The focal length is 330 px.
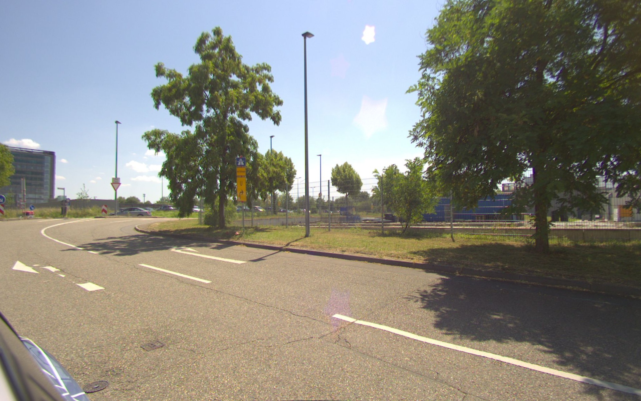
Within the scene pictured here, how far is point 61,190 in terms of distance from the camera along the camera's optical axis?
3089cm

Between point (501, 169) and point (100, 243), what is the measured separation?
14.3 metres

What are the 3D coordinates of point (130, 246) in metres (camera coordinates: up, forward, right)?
(-1.72, 12.56, -7.00)

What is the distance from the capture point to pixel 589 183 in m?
5.81

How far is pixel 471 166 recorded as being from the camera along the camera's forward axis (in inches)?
247

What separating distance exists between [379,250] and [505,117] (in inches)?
196

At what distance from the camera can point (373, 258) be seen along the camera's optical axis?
8.55 metres

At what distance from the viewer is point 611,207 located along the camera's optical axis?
617 cm

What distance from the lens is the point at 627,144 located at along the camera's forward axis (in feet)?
15.8

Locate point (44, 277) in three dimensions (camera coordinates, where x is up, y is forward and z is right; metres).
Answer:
(-1.63, 7.19, -5.84)

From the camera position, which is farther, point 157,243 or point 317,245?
point 157,243

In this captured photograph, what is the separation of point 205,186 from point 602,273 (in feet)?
43.9

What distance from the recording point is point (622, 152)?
4803 mm

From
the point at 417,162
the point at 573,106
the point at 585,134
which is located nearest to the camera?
the point at 585,134

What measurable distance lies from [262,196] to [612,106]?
1325 centimetres

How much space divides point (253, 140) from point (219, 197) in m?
5.42

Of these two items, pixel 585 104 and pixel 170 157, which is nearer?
pixel 585 104

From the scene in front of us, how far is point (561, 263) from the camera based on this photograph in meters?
7.24

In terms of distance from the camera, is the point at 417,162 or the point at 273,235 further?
the point at 273,235

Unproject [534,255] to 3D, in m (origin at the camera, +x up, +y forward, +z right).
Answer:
(-1.30, 8.01, 5.26)

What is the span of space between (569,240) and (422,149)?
508 cm

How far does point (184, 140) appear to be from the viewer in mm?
16777

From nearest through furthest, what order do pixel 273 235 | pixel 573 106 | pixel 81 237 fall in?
pixel 573 106 → pixel 273 235 → pixel 81 237
